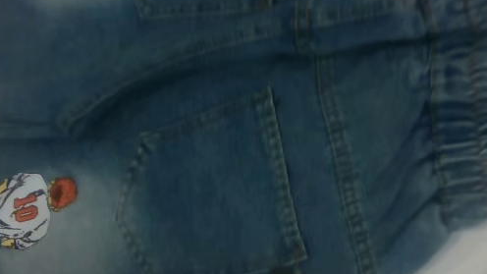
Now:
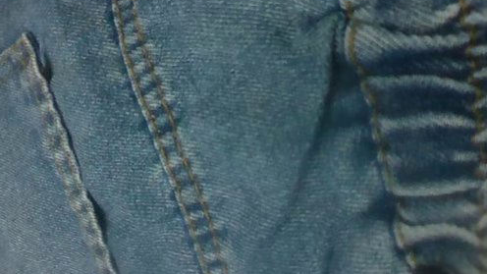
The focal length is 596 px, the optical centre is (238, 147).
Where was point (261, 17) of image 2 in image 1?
[394, 90]
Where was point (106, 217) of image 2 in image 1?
[292, 170]
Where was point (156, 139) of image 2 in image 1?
[331, 135]
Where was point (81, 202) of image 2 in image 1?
[279, 162]
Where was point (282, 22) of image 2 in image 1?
[403, 93]
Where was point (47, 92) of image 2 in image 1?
[274, 112]
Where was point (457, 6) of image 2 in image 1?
[468, 95]
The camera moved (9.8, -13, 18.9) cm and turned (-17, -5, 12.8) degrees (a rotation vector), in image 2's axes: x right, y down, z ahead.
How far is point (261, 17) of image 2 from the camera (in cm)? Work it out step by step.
In image 1: (394, 90)
Lens distortion: small
With the camera's turn undone = (394, 90) rotated by (17, 5, -12.8) degrees = (428, -147)
Parallax in x = 428 - 261 = 167 px
Pixels from centre = 428 - 238 = 190 px
Depth = (focal length × move right - pixels from centre × move ahead) / parallax = (596 × 9.8 - 190 × 18.9) / 167 = (5840.8 - 3591) / 167 = 2249.8 / 167 = 13.5 cm
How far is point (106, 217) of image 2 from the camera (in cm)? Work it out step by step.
In image 1: (292, 170)
Lens distortion: small
With the camera's turn undone = (292, 170) rotated by (17, 5, -12.8) degrees = (331, -29)
Parallax in y = -29 - 217 = -246 px
Pixels from centre = -29 - 147 = -176 px
Depth = (focal length × move down - pixels from centre × move ahead) / parallax = (596 × (-13) - (-176) × 18.9) / (-246) = (-7748 - (-3326.4)) / (-246) = -4421.6 / (-246) = 18.0 cm
